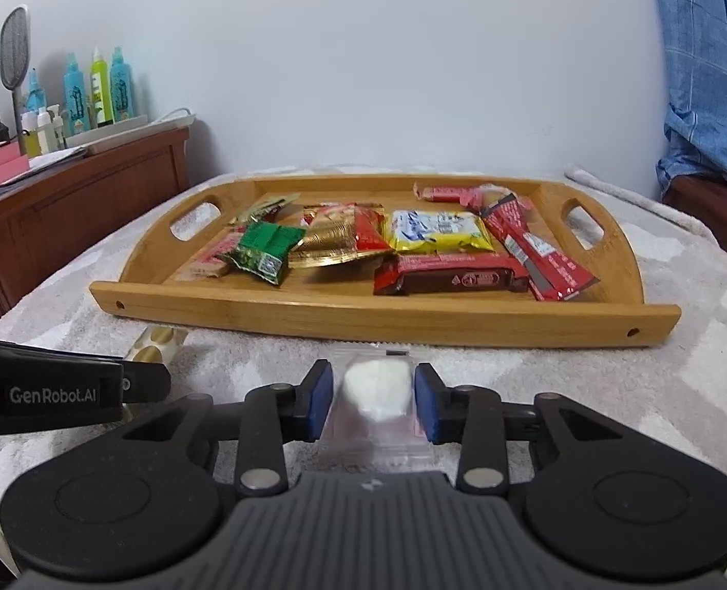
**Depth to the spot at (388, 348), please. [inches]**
Around 7.9 inches

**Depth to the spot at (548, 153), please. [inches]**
Around 24.2 inches

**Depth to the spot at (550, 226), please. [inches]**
Around 11.9 inches

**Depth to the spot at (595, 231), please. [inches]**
Around 12.5 inches

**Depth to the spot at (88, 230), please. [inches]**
Around 18.3 inches

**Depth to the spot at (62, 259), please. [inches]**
Around 16.7 inches

